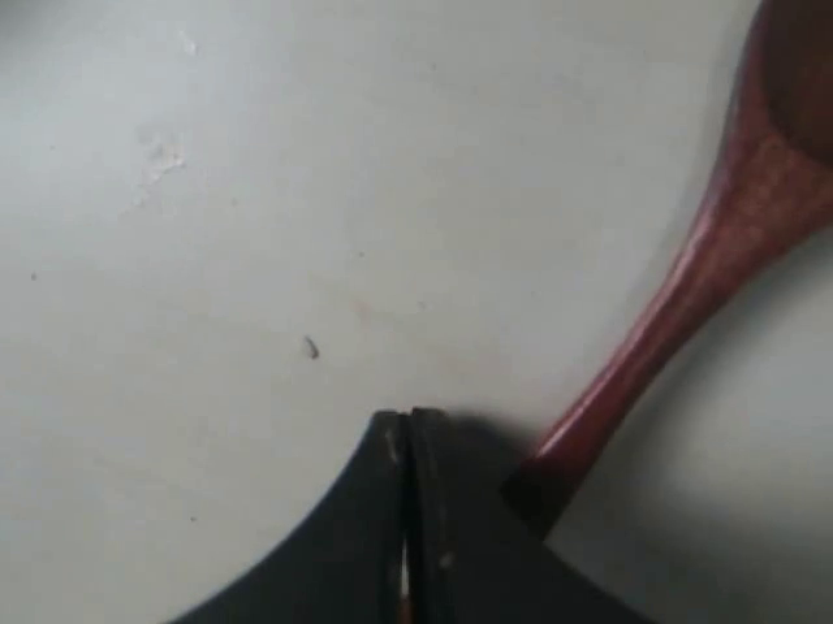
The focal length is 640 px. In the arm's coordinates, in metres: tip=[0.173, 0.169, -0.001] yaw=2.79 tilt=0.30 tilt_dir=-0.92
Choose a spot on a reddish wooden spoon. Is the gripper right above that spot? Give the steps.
Reddish wooden spoon: pixel (768, 200)
Where the gripper would land: (422, 436)
Offset right in the picture ≈ 0.055 m
Offset up in the picture ≈ 0.049 m
Picture right, in the arm's axes = (cos(yaw), sin(yaw)) = (cos(2.79), sin(2.79)) = (-0.939, 0.344)
Picture up, in the arm's axes = (-sin(yaw), cos(yaw)) = (-0.344, -0.939)
Move = offset right × picture right + offset up × picture up = 0.055 × (-0.939, 0.344) + 0.049 × (-0.344, -0.939) = (-0.069, -0.027) m
Target = tip + move = (0.173, 0.169) + (-0.069, -0.027) = (0.104, 0.142) m
Distance to move = √((-0.069)² + (-0.027)²) = 0.074 m
Lined up (within 0.02 m)? 0.074 ≥ 0.02, so no
